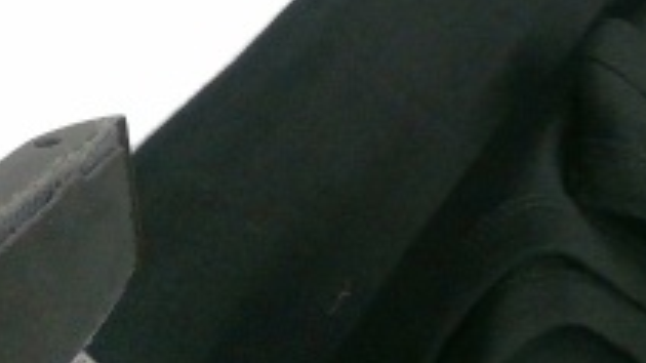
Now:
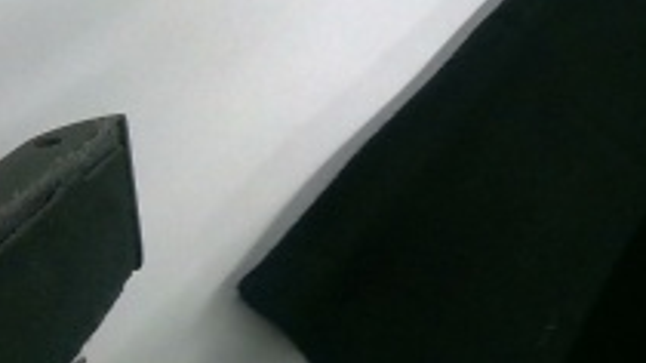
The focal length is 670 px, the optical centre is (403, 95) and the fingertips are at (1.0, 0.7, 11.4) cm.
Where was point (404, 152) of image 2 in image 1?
[196, 137]
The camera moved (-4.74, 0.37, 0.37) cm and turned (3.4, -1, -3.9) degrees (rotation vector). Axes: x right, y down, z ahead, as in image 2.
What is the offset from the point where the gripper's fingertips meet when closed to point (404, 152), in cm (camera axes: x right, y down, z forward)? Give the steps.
Same point in image 1: (196, 137)
Lens distortion: small
Corrected for the turn = (196, 137) rotated by (-3.4, 1, 3.9) degrees = (204, 163)
Parallax in x = 204 − 404 = -200 px
Pixels from centre = 204 − 403 = -199 px
Depth = (focal length × move right − pixels from centre × move ahead) ÷ parallax = (670 × (-4.74) − (-199) × 0.37) ÷ (-200) = (-3175.8 − (-73.63)) ÷ (-200) = -3102.17 ÷ (-200) = 15.5 cm
Right of the camera = (x − centre x) × depth ÷ focal length = (404 − 403) × 15.5 ÷ 670 = 0.0 cm
Down from the camera = (y − centre y) × depth ÷ focal length = (152 − 95) × 15.5 ÷ 670 = 1.3 cm
Offset = (right, down, depth) − fingertips = (0.0, 1.3, 15.5) − (1.0, 0.7, 11.4) = (-1.0, 0.6, 4.1) cm
Is that point where the fingertips would close? no
